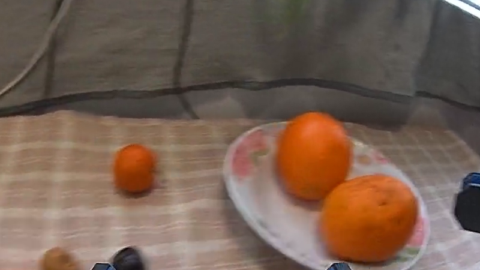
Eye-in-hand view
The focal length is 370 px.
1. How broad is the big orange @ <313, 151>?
6.2cm.
